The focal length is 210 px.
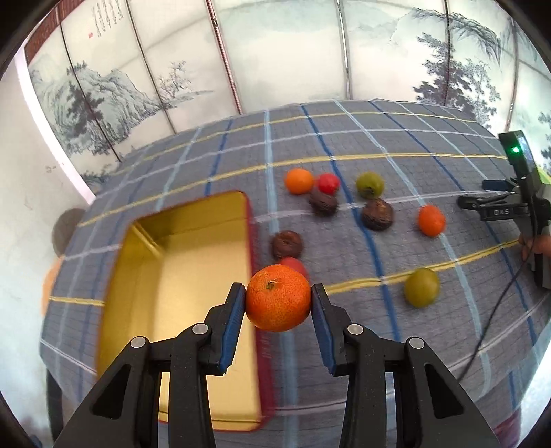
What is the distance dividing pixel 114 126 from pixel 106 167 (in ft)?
1.164

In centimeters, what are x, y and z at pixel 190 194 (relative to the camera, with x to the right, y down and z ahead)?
(-14.6, -6.7, 33.8)

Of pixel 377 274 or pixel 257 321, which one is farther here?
pixel 377 274

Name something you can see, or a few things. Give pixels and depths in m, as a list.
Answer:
- tabletop (379,145): 0.341 m
- open gold tin (193,276): 0.232 m
- orange (278,298): 0.102 m

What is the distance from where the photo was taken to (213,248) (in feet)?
0.824

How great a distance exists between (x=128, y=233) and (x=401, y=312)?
334mm

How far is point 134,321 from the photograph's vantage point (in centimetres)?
20.3

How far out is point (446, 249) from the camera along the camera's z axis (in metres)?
0.190

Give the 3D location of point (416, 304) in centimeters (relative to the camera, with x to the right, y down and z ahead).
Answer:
(12.7, 6.4, 15.3)

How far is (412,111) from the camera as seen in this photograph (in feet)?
1.467

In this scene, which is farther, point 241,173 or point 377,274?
point 241,173

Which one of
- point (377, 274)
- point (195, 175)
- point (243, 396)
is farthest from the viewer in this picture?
point (195, 175)

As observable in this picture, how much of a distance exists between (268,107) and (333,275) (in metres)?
0.868

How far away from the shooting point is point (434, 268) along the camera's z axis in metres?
0.181

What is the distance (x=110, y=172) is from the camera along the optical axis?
116.2 cm

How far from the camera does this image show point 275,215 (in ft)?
0.883

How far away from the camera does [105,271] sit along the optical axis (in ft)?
0.872

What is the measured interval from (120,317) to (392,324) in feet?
0.968
